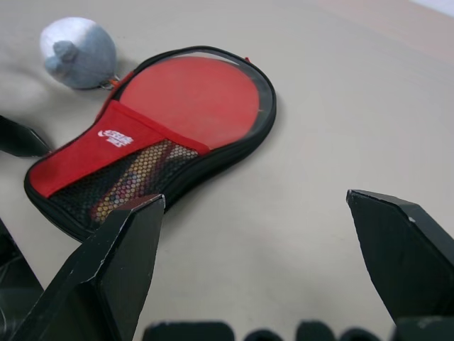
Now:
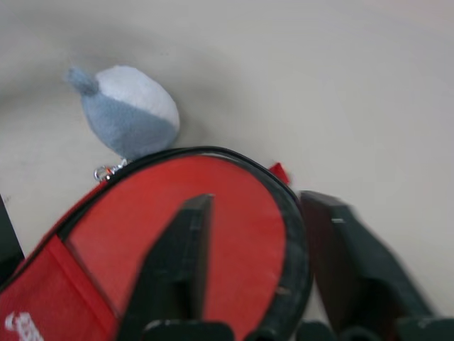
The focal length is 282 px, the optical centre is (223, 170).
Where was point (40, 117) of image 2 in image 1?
out of view
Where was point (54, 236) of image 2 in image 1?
moved
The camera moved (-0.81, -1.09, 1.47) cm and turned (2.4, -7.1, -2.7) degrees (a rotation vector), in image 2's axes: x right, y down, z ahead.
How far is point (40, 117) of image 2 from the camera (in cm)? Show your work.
Same point in image 1: out of view, so can't triangulate
Estimated depth ≈ 30.8 cm
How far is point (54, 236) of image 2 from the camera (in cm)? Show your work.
Same point in image 1: it moved, so can't triangulate
Estimated depth ≈ 21.4 cm
